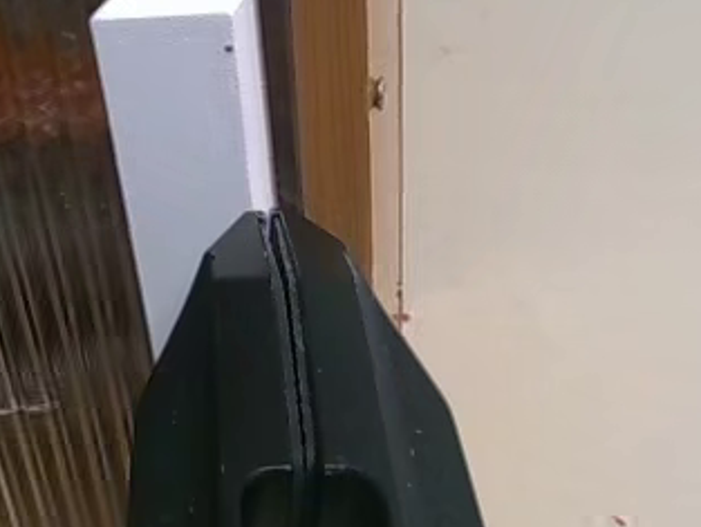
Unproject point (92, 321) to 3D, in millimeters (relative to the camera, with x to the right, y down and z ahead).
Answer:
(-44, 10, 147)

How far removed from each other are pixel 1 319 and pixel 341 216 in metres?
0.06

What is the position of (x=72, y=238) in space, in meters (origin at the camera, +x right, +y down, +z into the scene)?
(-0.045, -0.004, 0.138)

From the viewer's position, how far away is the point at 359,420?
0.07 metres

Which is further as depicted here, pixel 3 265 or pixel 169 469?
pixel 3 265

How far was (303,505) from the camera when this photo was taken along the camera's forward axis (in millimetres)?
71

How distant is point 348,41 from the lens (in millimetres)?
118

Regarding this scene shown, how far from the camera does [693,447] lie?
0.934 feet

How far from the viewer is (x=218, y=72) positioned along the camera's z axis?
0.10 meters

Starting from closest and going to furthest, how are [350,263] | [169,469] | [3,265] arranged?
[169,469]
[350,263]
[3,265]

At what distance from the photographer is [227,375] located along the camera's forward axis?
2.99 inches

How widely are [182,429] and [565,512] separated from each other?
21.3 centimetres

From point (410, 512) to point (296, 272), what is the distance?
30 mm

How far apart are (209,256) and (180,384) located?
19 mm

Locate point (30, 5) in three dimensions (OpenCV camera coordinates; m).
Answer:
(-0.045, -0.036, 0.117)

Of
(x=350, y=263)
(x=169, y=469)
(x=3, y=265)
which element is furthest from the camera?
(x=3, y=265)

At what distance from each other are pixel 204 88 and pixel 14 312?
69 millimetres

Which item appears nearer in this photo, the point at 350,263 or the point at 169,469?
the point at 169,469

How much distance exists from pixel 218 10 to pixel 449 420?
51 mm

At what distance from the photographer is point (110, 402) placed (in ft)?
0.52

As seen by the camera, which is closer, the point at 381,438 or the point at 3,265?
the point at 381,438

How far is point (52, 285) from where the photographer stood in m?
0.14

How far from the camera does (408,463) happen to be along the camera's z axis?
0.07 meters
